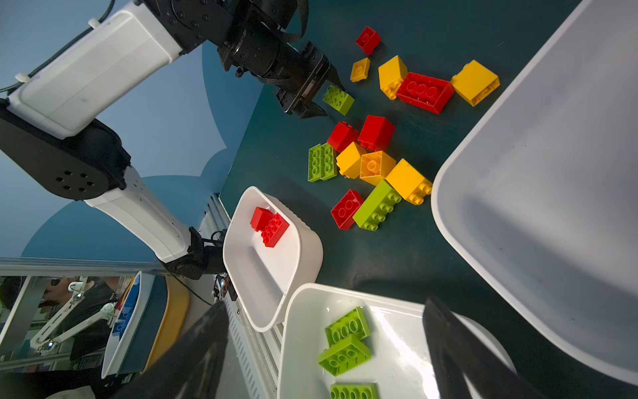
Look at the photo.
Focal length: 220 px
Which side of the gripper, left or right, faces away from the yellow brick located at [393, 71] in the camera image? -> Left.
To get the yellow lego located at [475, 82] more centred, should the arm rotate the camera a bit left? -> No.
